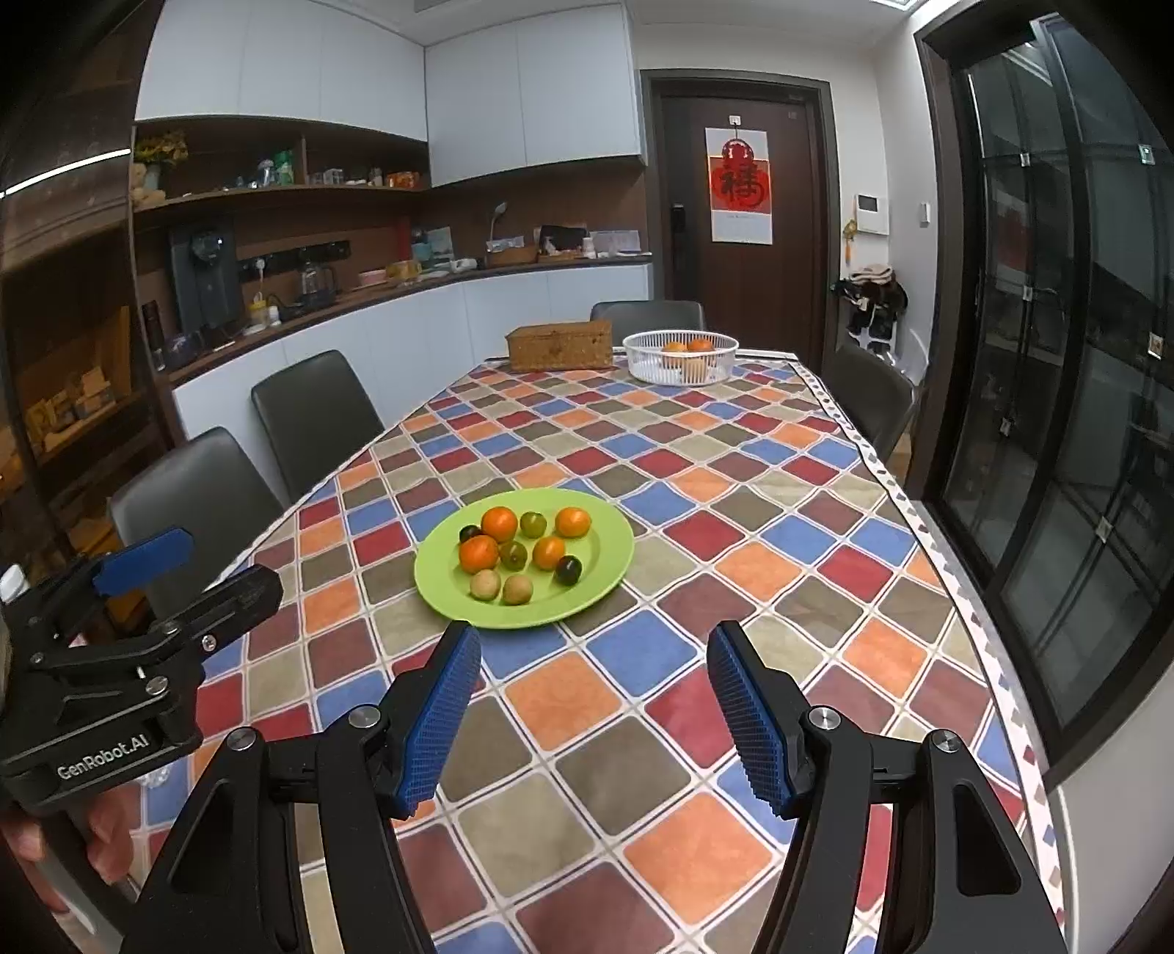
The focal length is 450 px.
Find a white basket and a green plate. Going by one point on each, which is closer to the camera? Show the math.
White basket: pixel (658, 365), depth ≈ 88.9 cm
Green plate: pixel (605, 551), depth ≈ 43.5 cm
Compare the depths: 43.5 < 88.9
Closer to the camera: green plate
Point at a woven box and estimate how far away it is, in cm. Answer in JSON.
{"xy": [572, 346], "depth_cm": 103.0}
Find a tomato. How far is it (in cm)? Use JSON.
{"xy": [548, 551], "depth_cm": 42.2}
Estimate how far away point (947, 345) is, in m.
1.341
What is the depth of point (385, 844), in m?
0.049
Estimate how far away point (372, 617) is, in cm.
39.0
